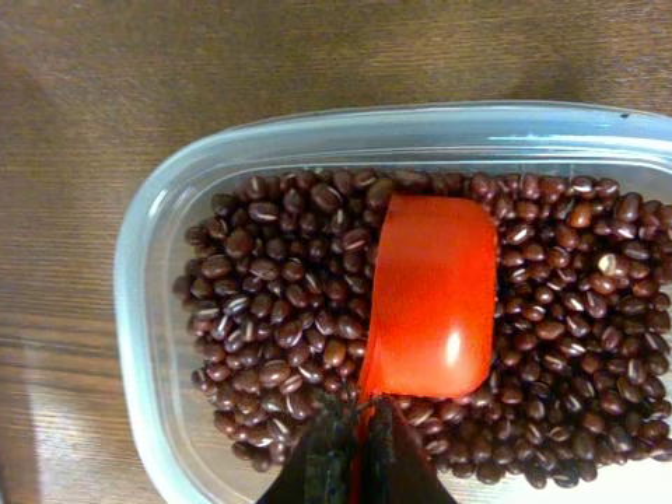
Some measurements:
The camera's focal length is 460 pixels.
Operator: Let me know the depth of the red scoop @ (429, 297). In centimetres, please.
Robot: The camera is 10.4 centimetres from the red scoop @ (429, 297).
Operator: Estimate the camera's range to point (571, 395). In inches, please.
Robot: 5.1 inches from the camera.
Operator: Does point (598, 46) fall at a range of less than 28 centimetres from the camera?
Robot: Yes.
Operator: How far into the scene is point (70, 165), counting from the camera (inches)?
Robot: It's 8.0 inches away.
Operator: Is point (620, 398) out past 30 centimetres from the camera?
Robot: No.
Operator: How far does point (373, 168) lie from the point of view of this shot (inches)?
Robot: 4.9 inches or so.
